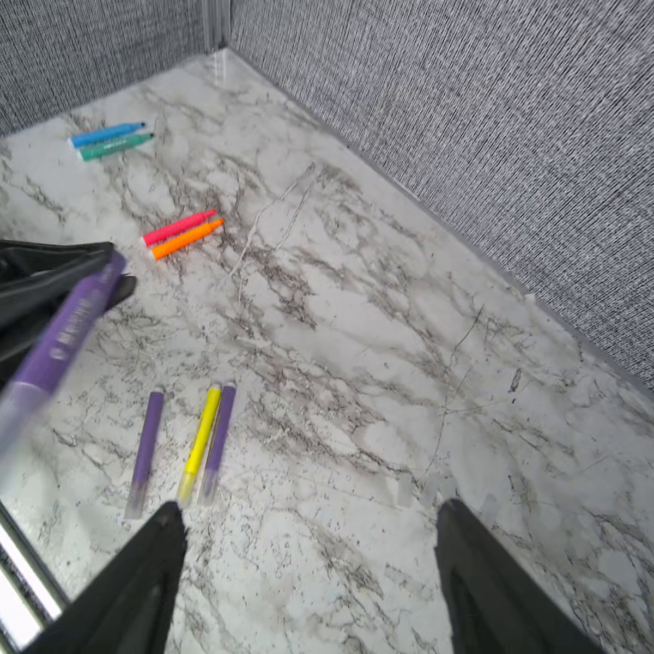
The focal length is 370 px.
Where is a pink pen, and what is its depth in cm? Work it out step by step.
Location: (191, 221)
Endpoints: (144, 241), (216, 210)
Size in pixels = sqrt((216 - 144)^2 + (241 - 210)^2) = 78 px
Actual size: about 11.5 cm
Depth = focal length * actual size / size in pixels = 370 * 11.5 / 78 = 54.6 cm
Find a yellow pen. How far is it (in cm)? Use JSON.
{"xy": [209, 412], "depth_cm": 44.0}
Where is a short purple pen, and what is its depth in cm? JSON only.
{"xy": [147, 443], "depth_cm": 41.3}
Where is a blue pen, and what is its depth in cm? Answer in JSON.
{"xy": [100, 134], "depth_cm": 59.0}
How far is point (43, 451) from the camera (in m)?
0.404
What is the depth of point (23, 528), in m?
0.371
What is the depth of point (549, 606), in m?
0.062
